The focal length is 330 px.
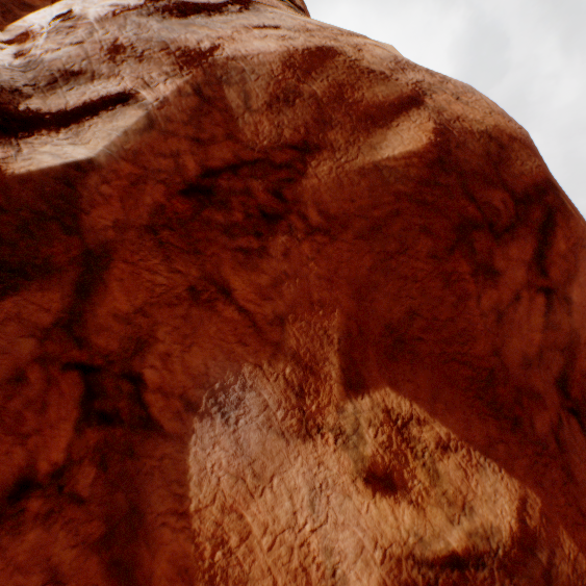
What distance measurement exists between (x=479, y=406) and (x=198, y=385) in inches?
115

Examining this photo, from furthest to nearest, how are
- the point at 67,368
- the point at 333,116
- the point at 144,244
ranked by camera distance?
the point at 333,116 → the point at 144,244 → the point at 67,368

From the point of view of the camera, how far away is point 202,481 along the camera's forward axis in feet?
8.40

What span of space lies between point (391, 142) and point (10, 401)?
173 inches

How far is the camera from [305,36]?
15.0ft

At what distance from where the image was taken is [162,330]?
2.95m

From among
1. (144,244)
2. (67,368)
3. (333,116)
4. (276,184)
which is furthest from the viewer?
(333,116)

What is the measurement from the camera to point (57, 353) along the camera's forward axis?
104 inches

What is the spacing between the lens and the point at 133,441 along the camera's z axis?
2.58 metres

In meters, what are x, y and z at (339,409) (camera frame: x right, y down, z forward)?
(0.44, 1.09, 3.09)

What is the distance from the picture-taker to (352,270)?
142 inches

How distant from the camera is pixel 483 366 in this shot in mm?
3630

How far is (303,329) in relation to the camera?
129 inches

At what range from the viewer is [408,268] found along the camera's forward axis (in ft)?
12.1

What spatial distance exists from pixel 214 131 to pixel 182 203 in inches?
39.4

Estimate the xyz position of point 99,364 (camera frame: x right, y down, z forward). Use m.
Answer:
(-1.54, 0.57, 2.71)

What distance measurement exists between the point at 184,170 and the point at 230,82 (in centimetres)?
138

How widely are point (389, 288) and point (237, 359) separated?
181 centimetres

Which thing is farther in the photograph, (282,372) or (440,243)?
(440,243)

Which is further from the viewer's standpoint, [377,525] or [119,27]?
[119,27]

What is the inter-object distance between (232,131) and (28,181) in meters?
2.02

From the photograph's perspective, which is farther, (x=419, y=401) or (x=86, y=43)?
(x=86, y=43)

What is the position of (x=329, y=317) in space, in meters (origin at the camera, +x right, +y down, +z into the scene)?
(0.38, 0.26, 3.38)
